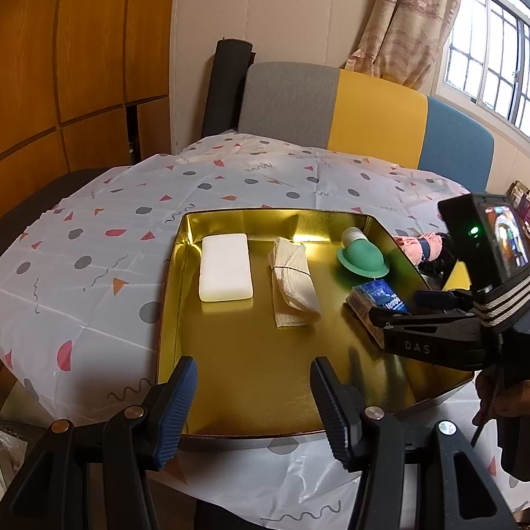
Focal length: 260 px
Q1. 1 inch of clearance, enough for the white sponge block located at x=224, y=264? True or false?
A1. False.

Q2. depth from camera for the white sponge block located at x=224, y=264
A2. The range from the camera to the white sponge block located at x=224, y=264 is 295 millimetres.

